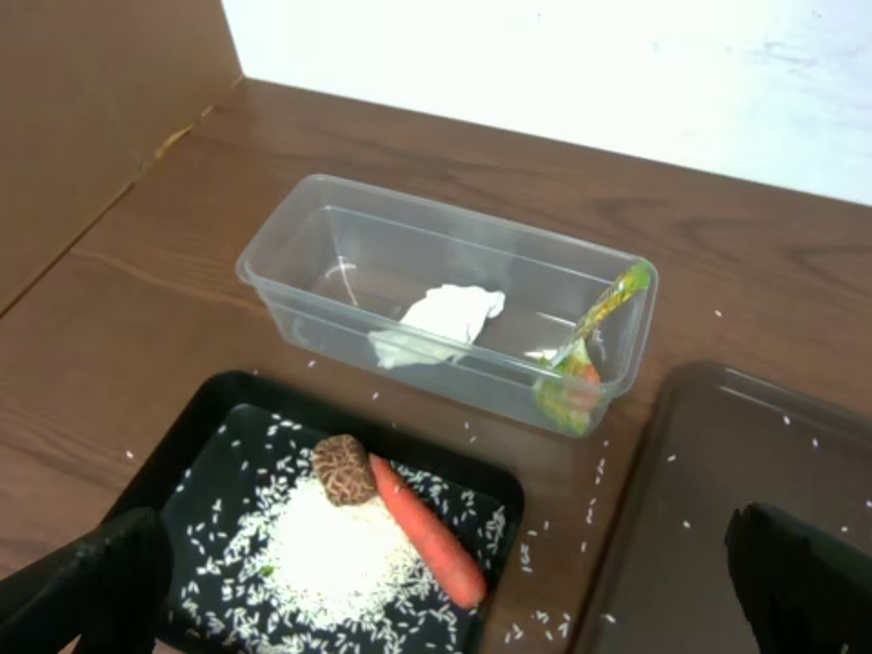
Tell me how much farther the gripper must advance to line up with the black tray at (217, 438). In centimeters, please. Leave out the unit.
31.9

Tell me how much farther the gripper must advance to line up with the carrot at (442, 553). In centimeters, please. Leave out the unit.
22.3

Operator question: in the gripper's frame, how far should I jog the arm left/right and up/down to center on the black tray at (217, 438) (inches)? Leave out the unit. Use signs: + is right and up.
[-7.6, -8.7]

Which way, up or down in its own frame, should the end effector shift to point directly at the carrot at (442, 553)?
down

